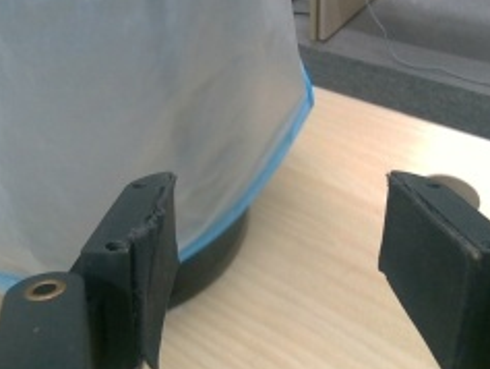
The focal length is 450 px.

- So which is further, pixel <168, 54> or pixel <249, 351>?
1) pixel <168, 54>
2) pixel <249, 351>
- 2
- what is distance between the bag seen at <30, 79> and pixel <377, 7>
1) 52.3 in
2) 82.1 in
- 2
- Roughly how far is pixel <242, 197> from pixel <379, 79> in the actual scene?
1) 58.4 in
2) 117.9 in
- 1
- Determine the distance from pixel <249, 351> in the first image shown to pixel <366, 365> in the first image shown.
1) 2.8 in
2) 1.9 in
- 1
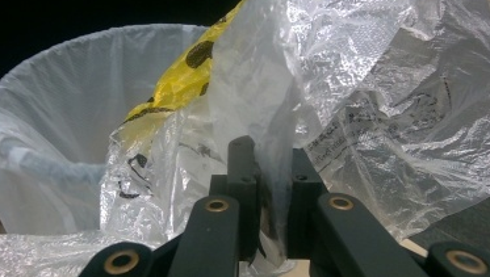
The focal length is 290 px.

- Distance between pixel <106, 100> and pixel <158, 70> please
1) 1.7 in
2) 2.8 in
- 2
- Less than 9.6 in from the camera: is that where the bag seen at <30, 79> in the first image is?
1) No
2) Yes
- 2
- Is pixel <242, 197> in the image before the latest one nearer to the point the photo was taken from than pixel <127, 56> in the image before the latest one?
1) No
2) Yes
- 1
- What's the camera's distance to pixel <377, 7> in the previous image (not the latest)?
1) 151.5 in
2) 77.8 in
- 2
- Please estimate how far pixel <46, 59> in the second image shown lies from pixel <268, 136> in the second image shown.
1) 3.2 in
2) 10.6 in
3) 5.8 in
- 2
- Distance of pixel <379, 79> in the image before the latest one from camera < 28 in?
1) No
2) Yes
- 1
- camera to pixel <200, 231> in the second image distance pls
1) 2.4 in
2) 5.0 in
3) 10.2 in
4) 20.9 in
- 1
